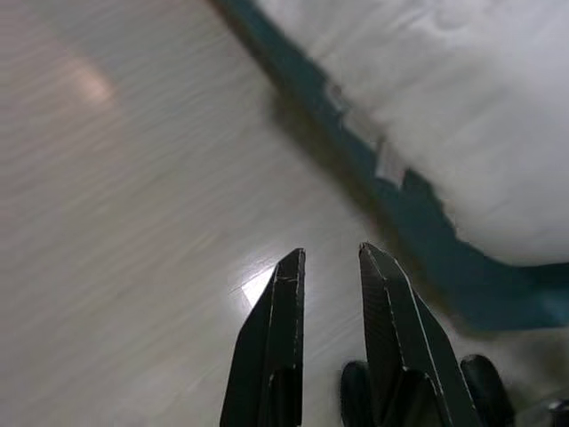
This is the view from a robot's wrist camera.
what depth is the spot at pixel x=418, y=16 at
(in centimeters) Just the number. 29.4
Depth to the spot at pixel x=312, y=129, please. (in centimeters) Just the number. 83.6
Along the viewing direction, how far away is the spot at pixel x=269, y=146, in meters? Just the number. 0.828
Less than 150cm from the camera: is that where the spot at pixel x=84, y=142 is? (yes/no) Yes
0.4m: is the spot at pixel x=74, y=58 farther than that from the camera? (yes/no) Yes
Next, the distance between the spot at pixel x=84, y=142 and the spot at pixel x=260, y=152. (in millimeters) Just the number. 400
